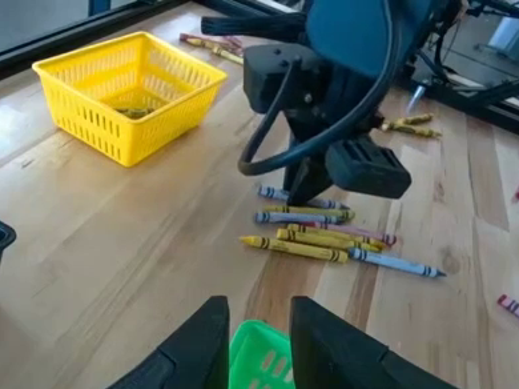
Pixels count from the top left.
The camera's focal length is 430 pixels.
**Question:** I need the actual distance from the yellow plastic bin near column 129, row 72 to the red crayon near column 513, row 307, not the on-screen one.
[1] 43.5 cm [2] 63.0 cm
**Answer:** 1

**Question:** I need to know which of the red crayon near column 513, row 307 and the yellow plastic bin is farther from the camera.
[1] the yellow plastic bin [2] the red crayon
**Answer:** 1

**Question:** Could you tell me the width of the yellow plastic bin?
[1] 7.2 cm [2] 13.3 cm
**Answer:** 2

